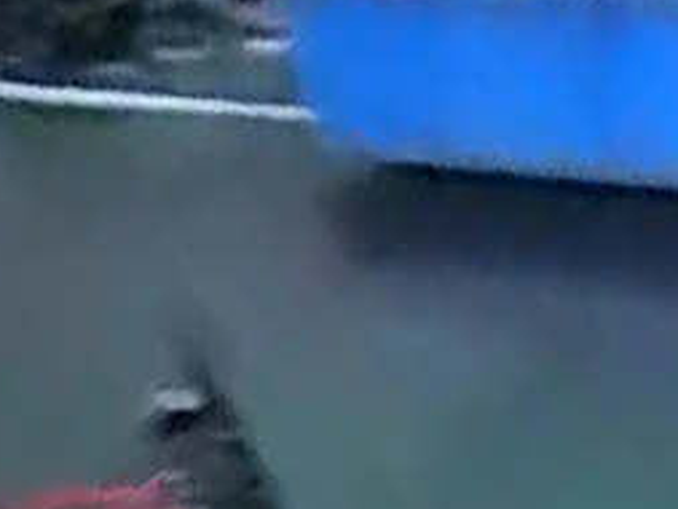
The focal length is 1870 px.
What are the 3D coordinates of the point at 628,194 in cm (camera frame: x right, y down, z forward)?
(16.8, -3.5, 107.9)

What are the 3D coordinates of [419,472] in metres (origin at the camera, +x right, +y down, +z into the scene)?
(0.047, 0.127, 1.084)

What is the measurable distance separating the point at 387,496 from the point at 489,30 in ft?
0.936

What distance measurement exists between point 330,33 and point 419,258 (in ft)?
0.489

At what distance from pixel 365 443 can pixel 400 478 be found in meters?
0.030

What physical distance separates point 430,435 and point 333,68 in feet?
0.755

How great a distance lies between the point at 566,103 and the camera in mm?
1068

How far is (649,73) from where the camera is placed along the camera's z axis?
1.040 m

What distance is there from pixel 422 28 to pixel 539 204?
0.407 ft

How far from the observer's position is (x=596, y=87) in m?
1.055

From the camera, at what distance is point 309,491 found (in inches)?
42.77

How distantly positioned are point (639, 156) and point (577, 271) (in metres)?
0.076

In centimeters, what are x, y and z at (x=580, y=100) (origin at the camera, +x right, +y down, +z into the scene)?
(13.8, -8.8, 106.7)

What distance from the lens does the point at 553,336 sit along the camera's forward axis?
1066 mm

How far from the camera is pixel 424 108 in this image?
1.104 m

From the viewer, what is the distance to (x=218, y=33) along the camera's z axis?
1.743 meters

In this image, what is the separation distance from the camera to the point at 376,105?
1125mm

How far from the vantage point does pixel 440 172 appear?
1.111 metres
